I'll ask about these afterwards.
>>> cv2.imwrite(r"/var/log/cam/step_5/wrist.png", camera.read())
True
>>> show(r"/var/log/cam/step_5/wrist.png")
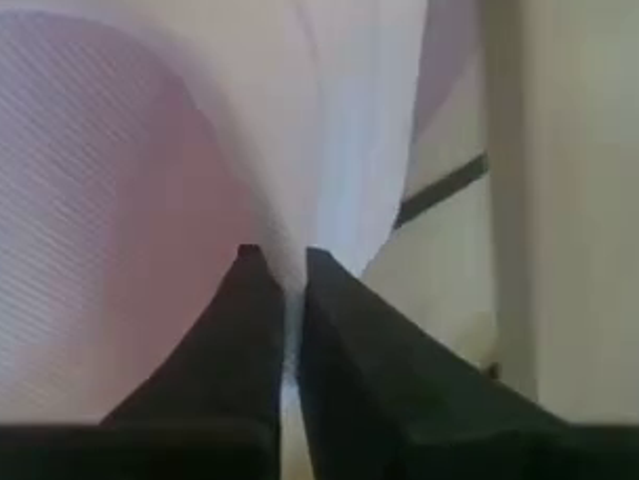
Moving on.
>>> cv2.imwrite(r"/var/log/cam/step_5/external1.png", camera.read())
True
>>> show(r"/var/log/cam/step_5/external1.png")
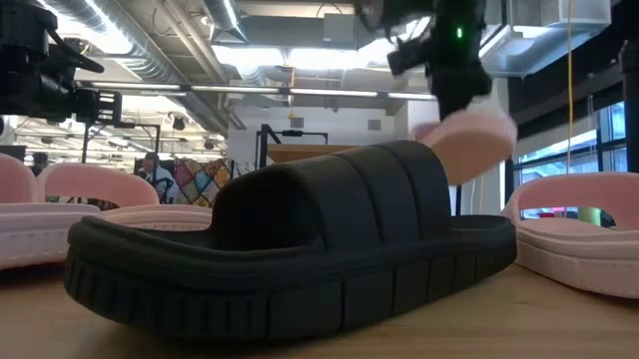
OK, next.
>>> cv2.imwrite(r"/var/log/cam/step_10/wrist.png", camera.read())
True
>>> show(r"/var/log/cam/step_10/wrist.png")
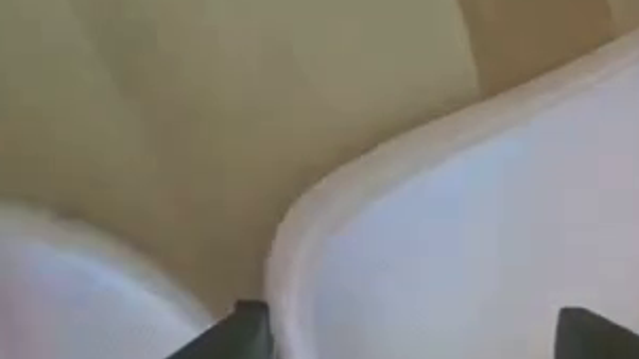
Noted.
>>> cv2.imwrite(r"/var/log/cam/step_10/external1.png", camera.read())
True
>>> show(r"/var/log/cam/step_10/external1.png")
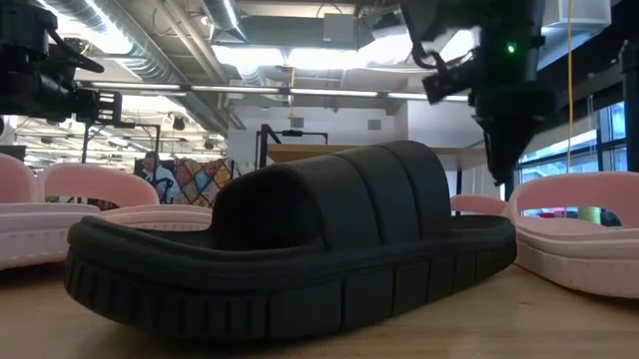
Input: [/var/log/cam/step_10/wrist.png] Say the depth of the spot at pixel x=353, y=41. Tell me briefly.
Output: 18.3cm, roughly.
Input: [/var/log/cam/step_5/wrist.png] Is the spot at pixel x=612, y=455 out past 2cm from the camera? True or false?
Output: true
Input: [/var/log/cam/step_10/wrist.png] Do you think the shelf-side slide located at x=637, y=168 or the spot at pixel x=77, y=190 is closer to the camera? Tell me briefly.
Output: The spot at pixel x=77, y=190 is closer to the camera.
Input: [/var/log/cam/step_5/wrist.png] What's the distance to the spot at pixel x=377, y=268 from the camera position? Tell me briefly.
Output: Roughly 34.9cm from the viewpoint.
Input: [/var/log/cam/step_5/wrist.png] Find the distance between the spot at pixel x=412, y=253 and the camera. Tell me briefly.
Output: Its depth is about 36.4cm.
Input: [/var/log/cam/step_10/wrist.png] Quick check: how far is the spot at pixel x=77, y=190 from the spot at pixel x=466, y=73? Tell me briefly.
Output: Estimated: 10.8cm.
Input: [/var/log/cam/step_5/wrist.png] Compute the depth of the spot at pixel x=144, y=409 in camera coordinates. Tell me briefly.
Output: About 6.1cm.
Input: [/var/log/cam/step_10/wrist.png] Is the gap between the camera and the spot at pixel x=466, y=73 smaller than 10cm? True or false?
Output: false
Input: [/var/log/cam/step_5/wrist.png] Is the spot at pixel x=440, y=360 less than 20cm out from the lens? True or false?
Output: true
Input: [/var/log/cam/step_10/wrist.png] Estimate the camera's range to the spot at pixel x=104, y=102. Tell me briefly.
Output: 17.0cm, roughly.
